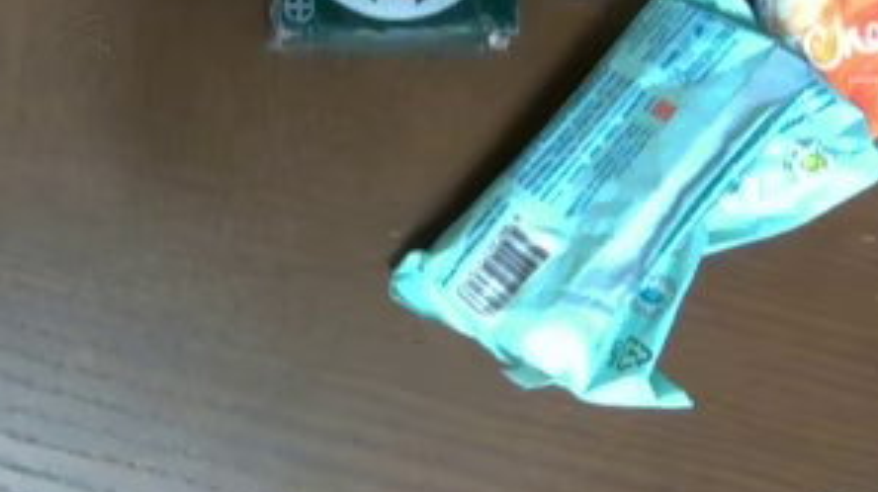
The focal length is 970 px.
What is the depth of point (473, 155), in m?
0.268
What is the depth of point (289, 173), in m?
0.261
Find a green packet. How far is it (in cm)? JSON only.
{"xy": [704, 149], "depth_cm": 24.1}
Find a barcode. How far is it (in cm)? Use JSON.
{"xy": [520, 256], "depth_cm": 24.4}
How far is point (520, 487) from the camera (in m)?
0.273
